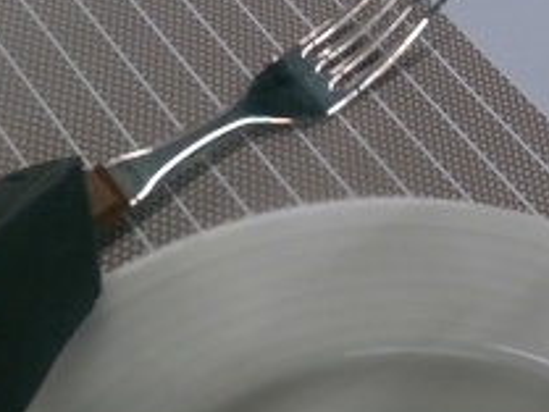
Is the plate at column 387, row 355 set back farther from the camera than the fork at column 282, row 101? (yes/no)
no
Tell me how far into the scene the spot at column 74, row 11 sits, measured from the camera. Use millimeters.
about 171 millimeters
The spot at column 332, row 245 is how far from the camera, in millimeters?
about 112 millimeters
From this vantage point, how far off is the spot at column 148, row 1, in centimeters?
about 17.4 centimeters
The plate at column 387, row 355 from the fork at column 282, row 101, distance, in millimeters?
about 80 millimeters
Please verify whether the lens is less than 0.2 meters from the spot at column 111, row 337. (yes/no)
yes
